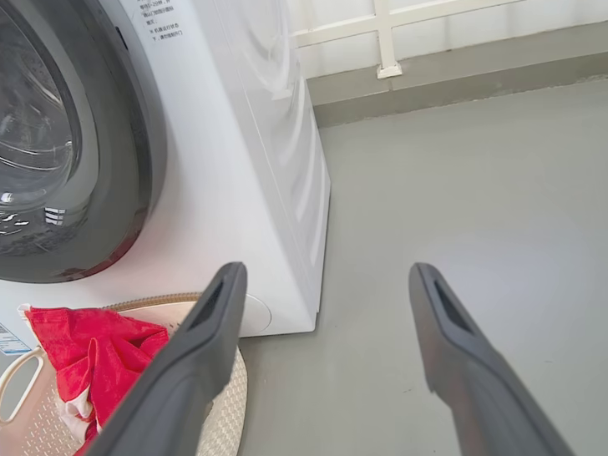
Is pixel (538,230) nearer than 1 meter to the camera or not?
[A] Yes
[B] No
A
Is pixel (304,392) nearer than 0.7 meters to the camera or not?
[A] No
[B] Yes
B
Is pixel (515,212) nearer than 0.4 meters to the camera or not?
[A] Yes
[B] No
B
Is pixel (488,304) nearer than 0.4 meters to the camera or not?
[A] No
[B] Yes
A
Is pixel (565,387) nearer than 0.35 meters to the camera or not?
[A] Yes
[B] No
B
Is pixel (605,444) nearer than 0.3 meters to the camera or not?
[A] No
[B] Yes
A
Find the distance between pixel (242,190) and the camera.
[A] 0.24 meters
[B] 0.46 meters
B
